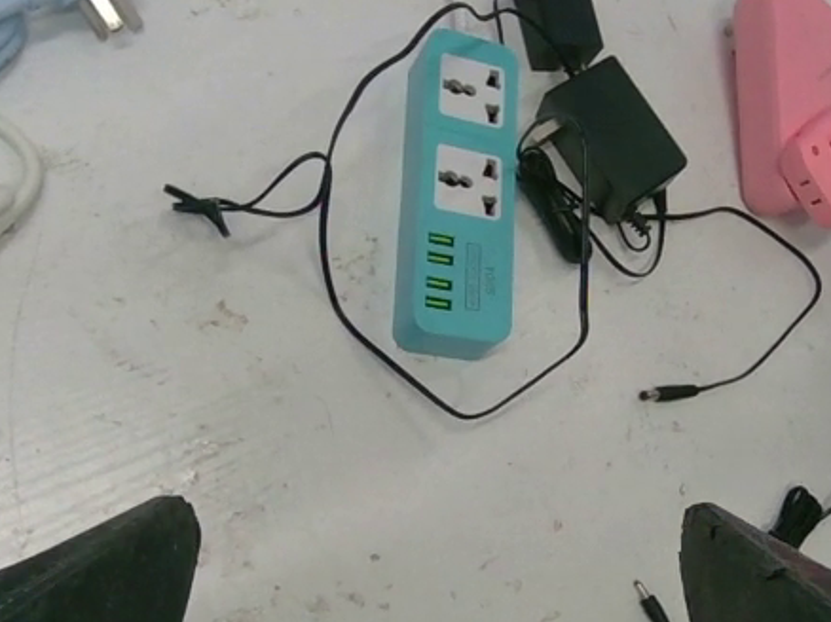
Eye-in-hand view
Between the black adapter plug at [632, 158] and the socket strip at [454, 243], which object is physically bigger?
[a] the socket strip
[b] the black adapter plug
a
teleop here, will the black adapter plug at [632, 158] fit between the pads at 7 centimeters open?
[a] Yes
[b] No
a
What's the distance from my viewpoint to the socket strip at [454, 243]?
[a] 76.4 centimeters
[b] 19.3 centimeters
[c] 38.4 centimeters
c
